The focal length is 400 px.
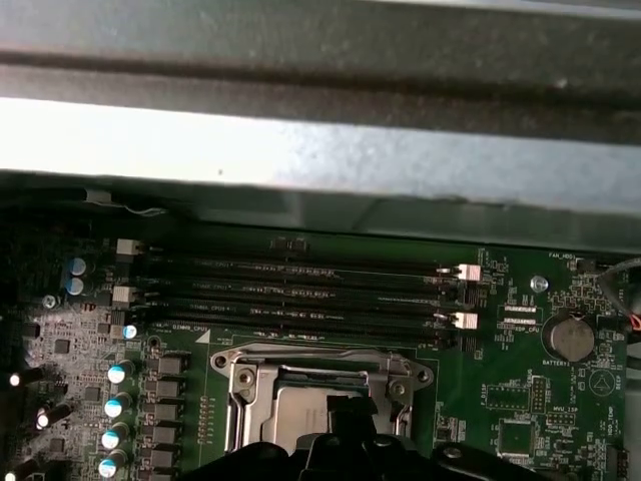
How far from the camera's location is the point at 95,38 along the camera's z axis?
3.6cm

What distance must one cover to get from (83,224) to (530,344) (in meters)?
0.218

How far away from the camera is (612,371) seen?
18.4 centimetres

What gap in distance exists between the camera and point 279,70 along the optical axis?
37 millimetres

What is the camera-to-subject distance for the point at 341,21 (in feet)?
0.120

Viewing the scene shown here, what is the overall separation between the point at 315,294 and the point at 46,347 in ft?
0.422

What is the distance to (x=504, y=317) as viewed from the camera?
185 millimetres

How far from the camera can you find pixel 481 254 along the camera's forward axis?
0.186 metres

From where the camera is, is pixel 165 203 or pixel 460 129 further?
pixel 165 203

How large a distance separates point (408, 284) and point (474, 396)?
0.200ft

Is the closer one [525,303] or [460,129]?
[460,129]

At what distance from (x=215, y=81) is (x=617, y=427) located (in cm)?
23.1

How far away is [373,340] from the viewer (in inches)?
7.18

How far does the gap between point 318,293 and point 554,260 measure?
0.370ft

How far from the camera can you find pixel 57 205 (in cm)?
16.5

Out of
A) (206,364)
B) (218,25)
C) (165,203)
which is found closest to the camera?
(218,25)

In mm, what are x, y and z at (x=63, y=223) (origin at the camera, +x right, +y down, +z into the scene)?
(-122, -10, 186)

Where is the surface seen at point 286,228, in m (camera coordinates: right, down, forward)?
(-0.016, -0.008, 0.187)

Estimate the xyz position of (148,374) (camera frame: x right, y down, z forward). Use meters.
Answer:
(-0.080, 0.060, 0.183)

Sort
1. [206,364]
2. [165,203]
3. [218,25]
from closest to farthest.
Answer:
[218,25] → [165,203] → [206,364]

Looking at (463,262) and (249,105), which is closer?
(249,105)

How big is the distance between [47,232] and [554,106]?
0.212 m

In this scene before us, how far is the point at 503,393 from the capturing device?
18.3 centimetres
